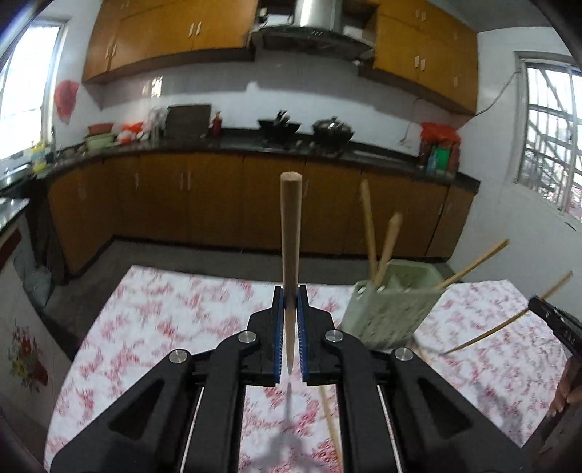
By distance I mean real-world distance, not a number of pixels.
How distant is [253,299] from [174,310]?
0.149 m

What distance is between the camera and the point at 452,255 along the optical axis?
1.751 metres

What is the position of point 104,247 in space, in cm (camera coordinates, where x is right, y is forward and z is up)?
(-149.8, 135.0, -9.0)

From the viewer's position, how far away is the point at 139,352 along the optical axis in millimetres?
253

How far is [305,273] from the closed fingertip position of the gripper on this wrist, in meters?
1.394

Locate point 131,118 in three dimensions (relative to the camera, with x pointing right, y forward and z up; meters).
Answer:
(-1.510, 1.521, 1.121)

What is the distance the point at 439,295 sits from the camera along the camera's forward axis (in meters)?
0.267

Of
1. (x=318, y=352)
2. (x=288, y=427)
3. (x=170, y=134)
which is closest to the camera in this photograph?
(x=318, y=352)

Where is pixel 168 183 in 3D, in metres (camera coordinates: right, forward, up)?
(-0.813, 1.319, 0.357)

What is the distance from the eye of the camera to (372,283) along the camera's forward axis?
0.835 feet

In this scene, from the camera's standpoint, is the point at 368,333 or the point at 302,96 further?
the point at 302,96

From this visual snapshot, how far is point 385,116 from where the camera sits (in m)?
1.682

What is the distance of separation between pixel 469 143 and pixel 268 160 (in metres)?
1.864

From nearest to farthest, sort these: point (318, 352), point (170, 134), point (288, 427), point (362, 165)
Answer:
point (318, 352)
point (288, 427)
point (362, 165)
point (170, 134)

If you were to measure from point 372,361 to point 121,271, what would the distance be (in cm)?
167.2

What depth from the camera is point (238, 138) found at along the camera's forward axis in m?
1.588

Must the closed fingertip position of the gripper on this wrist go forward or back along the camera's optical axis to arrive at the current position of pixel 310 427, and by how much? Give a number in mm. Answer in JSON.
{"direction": "forward", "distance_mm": 75}

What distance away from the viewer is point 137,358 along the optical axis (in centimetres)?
24.1

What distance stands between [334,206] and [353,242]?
0.332 meters

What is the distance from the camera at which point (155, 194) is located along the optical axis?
1.345m

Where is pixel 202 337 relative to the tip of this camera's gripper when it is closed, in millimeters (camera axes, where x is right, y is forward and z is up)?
(-139, 180, -125)

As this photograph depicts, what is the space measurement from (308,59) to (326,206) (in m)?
1.274

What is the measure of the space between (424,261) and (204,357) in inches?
83.97

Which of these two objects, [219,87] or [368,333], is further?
[219,87]

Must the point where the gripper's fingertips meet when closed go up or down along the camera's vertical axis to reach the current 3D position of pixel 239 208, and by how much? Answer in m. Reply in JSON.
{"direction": "up", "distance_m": 0.217}

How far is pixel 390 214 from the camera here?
1.520 meters

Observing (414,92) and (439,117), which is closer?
(414,92)
